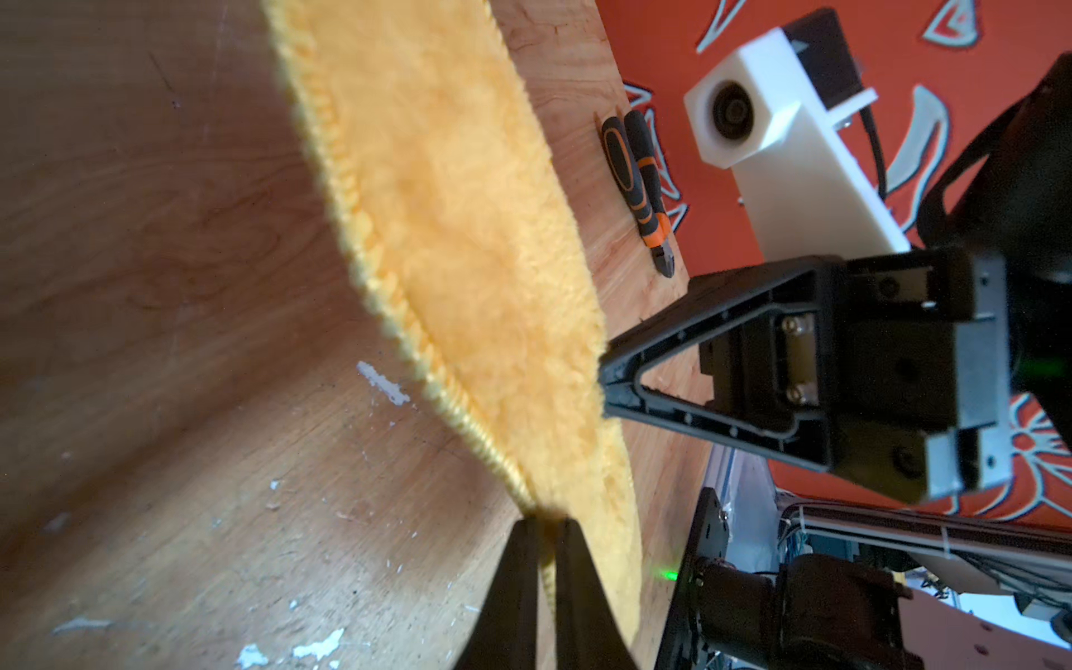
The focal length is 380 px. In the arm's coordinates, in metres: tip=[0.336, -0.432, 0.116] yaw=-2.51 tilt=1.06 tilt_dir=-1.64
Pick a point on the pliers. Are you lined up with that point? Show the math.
Pliers: at (635, 186)
Going straight down, the gripper lands at: (375, 499)
Error right in the picture ~ 0.202 m
Error up in the picture ~ 0.225 m
Picture right, in the arm's axes = (cos(yaw), sin(yaw)) = (cos(-2.51), sin(-2.51)) = (-0.807, -0.590)
Picture up, in the arm's axes = (-sin(yaw), cos(yaw)) = (0.590, -0.807)
Move = error right * picture right + error up * picture up = 0.202 * (-0.807, -0.590) + 0.225 * (0.590, -0.807) = (-0.030, -0.301) m
Target = tip + move = (0.336, -0.432) + (-0.030, -0.301) = (0.306, -0.733) m
Length of the move = sqrt((-0.030)**2 + (-0.301)**2) = 0.302 m
Lined up (within 0.02 m)? 0.302 >= 0.02, so no
